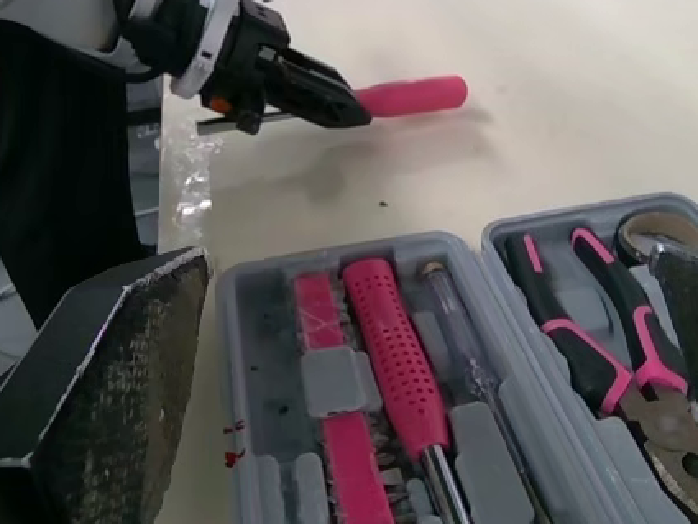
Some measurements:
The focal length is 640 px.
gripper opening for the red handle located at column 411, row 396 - 2.1 centimeters
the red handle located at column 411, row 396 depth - 24.2 centimeters
